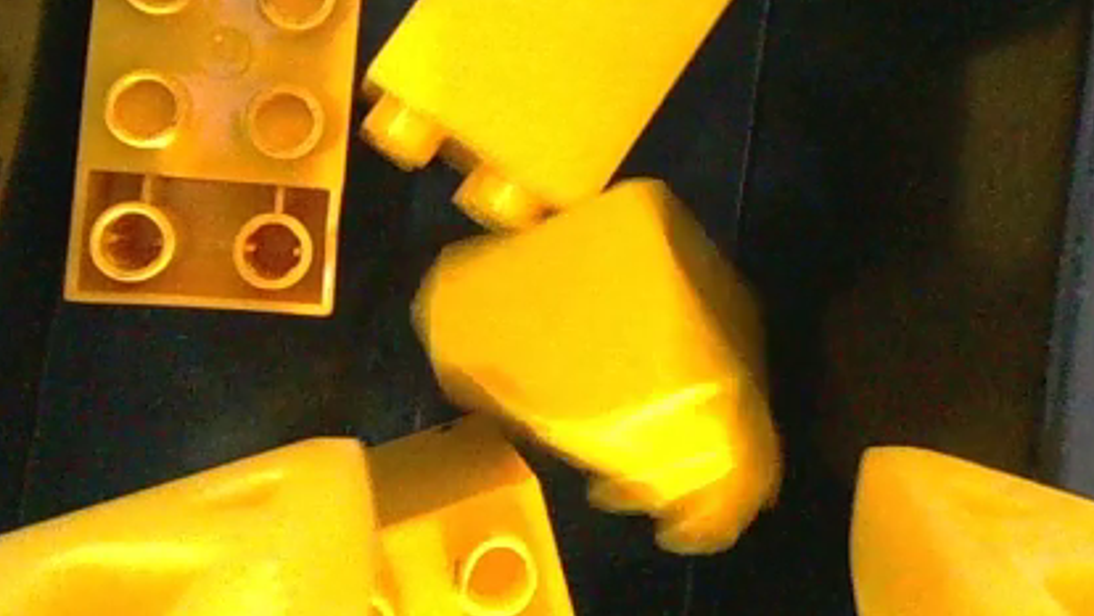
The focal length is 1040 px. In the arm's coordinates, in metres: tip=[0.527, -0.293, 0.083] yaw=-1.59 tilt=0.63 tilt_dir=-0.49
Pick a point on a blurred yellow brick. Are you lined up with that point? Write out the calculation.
Blurred yellow brick: pixel (598, 368)
Where the gripper would land, going straight down: (538, 432)
Gap right in the picture ≈ 0.007 m
Gap up in the picture ≈ 0.008 m
Picture right, in the arm's axes = (cos(yaw), sin(yaw)) = (cos(-1.59), sin(-1.59)) = (-0.019, -1.000)
Picture up, in the arm's axes = (-sin(yaw), cos(yaw)) = (1.000, -0.019)
Move = gap right * picture right + gap up * picture up = 0.007 * (-0.019, -1.000) + 0.008 * (1.000, -0.019) = (0.008, -0.007) m
Target = tip + move = (0.527, -0.293) + (0.008, -0.007) = (0.535, -0.300) m
Length of the move = sqrt(0.008^2 + (-0.007)^2) = 0.011 m
Lined up (within 0.02 m)? 0.011 < 0.02, so yes
